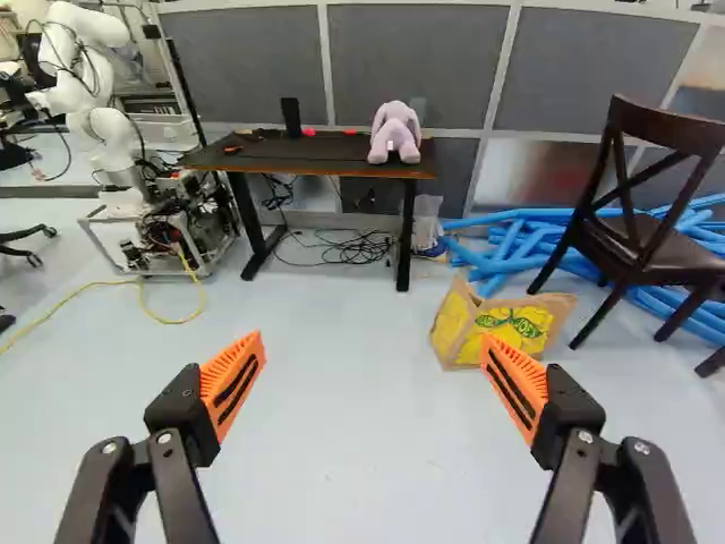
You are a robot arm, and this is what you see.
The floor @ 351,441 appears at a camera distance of 91.1 cm.
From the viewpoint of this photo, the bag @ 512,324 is 102.9 cm away.
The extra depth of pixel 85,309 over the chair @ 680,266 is 40.2 cm.
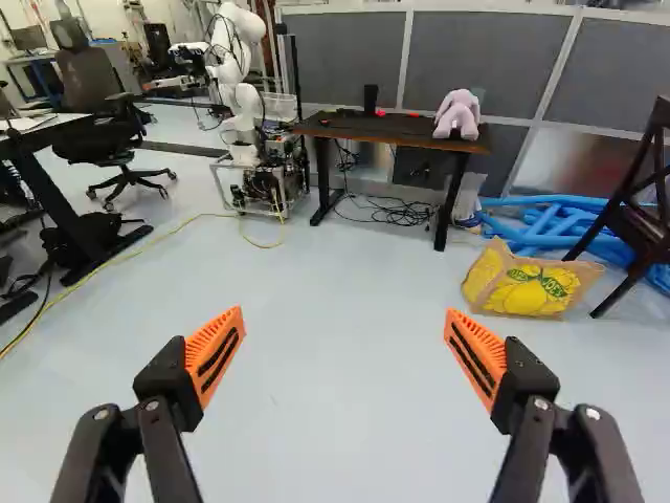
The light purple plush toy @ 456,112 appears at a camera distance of 117.4 cm.
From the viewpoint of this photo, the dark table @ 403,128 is 141.6 cm away.
